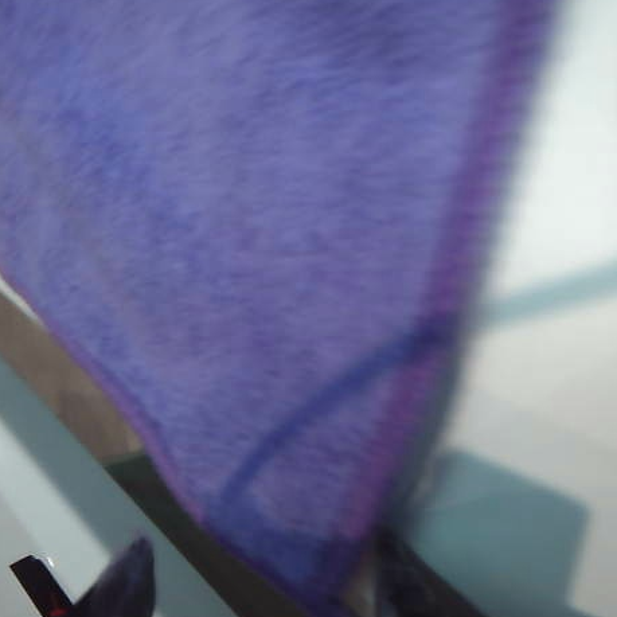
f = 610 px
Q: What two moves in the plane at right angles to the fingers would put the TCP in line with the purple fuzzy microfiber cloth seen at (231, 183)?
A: 0.8 centimetres to the left and 4.3 centimetres up in the tool frame.
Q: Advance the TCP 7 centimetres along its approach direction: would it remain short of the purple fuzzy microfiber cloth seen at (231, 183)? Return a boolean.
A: false
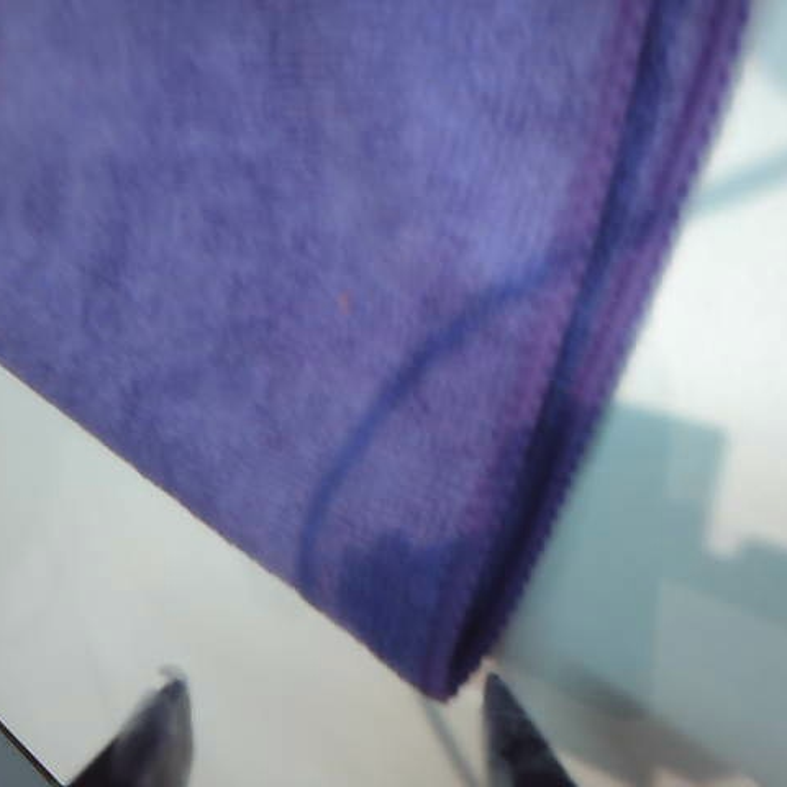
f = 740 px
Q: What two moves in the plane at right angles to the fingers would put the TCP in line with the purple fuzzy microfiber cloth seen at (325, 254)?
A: 0.7 centimetres to the left and 3.4 centimetres up in the tool frame.
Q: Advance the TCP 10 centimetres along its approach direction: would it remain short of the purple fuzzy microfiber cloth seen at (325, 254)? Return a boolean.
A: false
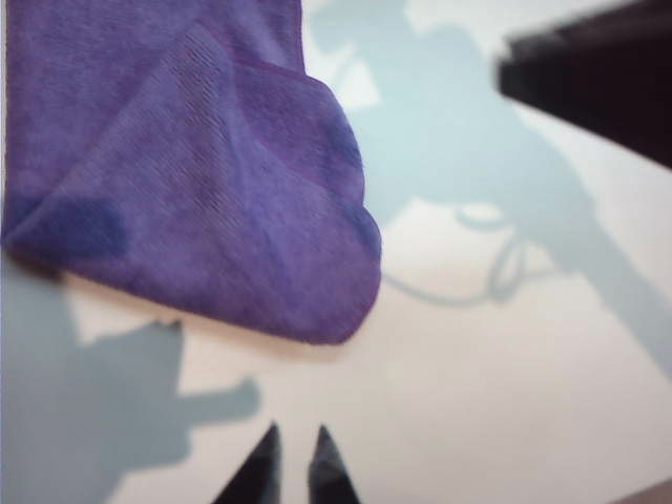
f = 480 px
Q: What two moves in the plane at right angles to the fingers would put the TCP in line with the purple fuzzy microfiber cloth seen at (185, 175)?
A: 6.8 centimetres to the left and 0.1 centimetres up in the tool frame.
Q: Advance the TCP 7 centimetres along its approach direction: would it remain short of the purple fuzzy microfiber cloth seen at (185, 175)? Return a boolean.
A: true
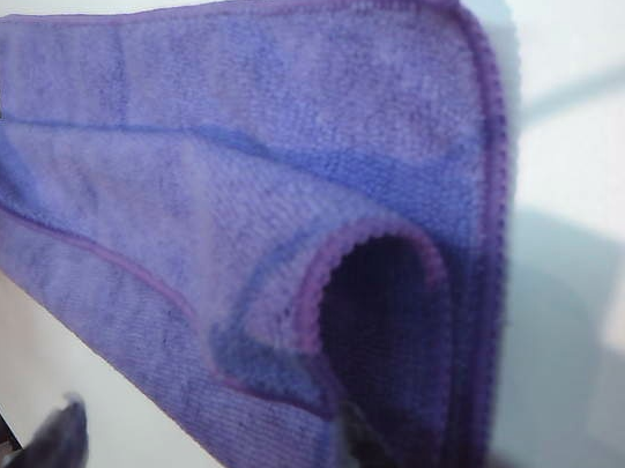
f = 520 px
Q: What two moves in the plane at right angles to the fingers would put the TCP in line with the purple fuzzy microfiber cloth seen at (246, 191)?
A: 0.4 centimetres to the right and 1.4 centimetres up in the tool frame.
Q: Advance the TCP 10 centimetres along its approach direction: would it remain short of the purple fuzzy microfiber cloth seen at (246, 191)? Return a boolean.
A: false
